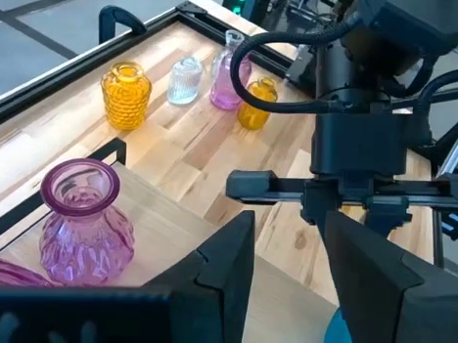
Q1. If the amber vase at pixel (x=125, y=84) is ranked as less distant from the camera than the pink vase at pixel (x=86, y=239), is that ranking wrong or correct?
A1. wrong

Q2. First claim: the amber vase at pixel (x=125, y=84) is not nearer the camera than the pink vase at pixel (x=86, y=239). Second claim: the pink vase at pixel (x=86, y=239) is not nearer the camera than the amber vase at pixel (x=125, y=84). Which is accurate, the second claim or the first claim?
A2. the first claim

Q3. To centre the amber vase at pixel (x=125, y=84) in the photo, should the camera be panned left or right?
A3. left

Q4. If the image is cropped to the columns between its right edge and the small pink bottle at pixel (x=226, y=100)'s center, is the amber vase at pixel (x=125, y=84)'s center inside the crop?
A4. no

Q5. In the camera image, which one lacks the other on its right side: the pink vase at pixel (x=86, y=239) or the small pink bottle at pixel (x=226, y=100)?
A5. the small pink bottle

